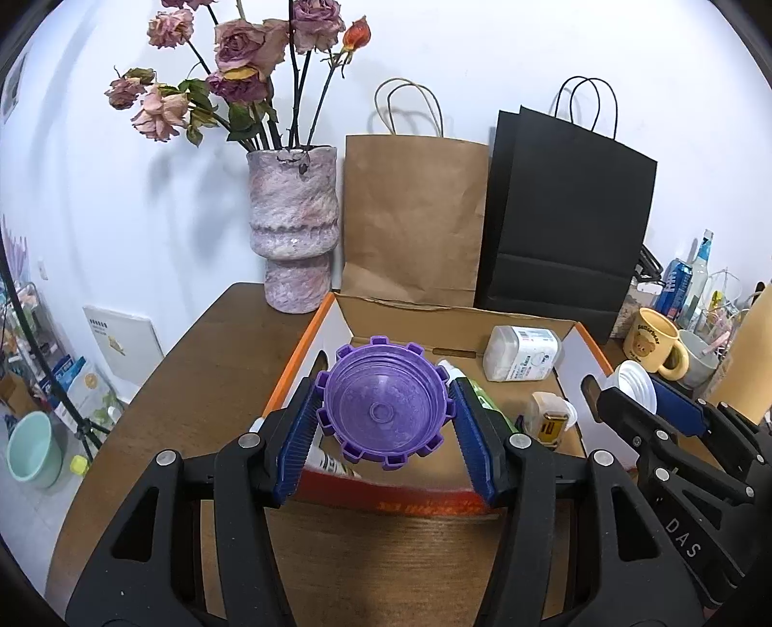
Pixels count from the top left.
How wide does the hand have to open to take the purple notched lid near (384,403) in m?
0.05
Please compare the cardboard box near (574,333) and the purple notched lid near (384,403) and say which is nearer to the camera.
purple notched lid
